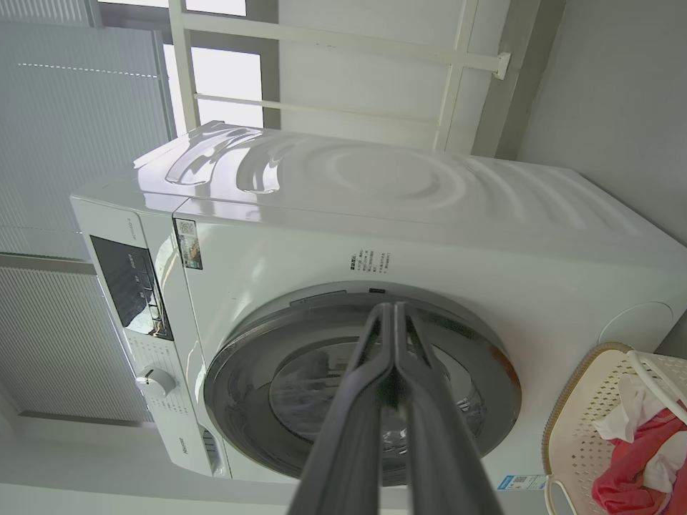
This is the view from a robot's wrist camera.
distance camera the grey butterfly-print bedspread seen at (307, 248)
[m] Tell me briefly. I don't see any grey butterfly-print bedspread in this image.
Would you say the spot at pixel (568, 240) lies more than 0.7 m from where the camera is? no
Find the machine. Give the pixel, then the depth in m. (426, 215), 0.446 m
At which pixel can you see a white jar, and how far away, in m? I don't see any white jar in this image.
